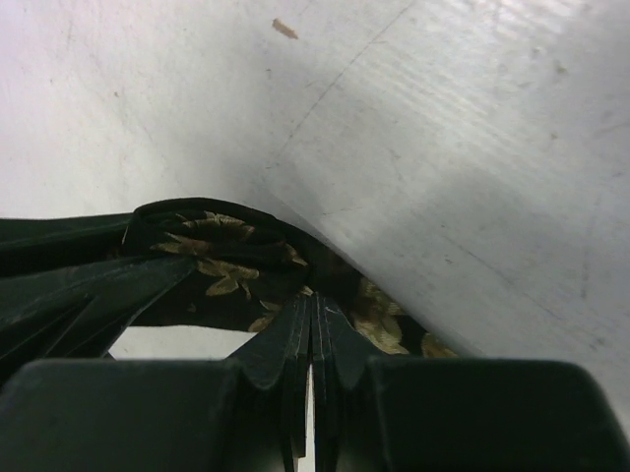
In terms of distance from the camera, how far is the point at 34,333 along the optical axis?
0.355 feet

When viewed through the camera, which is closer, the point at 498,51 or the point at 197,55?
the point at 498,51

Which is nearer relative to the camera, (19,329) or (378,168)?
(19,329)

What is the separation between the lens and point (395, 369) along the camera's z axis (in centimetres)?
3.1

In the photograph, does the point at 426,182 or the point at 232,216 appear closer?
the point at 426,182

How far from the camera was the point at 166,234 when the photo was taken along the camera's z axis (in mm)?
131

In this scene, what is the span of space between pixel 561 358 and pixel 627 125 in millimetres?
74

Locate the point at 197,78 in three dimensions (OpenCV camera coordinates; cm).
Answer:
(-5.2, -7.1, 17.4)

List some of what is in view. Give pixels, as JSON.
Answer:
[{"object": "tie", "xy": [221, 261]}]

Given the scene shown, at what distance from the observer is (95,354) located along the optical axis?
132 millimetres

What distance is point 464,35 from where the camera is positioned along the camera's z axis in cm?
10.8

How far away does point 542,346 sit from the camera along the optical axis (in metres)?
0.13

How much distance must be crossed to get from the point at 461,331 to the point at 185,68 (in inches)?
6.40

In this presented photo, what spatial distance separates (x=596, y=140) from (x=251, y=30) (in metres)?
0.12

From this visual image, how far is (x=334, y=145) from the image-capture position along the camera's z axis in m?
0.14

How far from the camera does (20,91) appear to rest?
0.28m

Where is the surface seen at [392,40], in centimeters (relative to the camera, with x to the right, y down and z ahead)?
(2.5, -6.0, 12.0)

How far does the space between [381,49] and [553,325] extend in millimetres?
104
